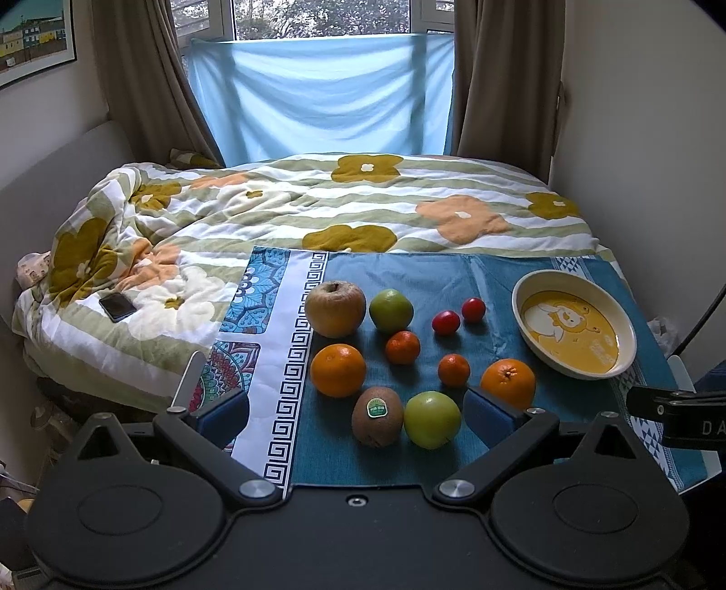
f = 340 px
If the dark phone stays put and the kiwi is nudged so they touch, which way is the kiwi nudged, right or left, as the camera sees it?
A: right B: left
B
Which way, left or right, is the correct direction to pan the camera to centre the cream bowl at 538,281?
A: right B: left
A
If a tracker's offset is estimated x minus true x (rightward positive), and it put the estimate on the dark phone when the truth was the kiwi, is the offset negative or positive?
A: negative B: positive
A
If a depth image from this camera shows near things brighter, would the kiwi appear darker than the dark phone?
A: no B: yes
A
